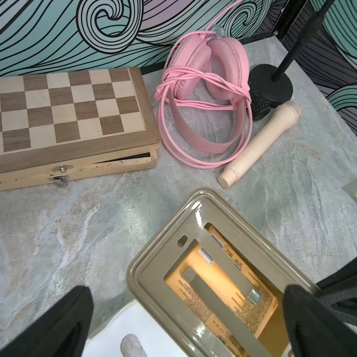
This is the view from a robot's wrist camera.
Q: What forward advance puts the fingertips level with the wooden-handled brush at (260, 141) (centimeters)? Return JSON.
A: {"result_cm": 29.7}
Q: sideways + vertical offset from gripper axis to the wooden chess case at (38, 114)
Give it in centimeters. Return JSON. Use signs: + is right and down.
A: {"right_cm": -20.9, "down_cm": -4.1}
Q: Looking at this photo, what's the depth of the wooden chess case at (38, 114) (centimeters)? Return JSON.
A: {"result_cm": 28.1}
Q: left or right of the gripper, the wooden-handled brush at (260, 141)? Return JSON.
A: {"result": "right"}
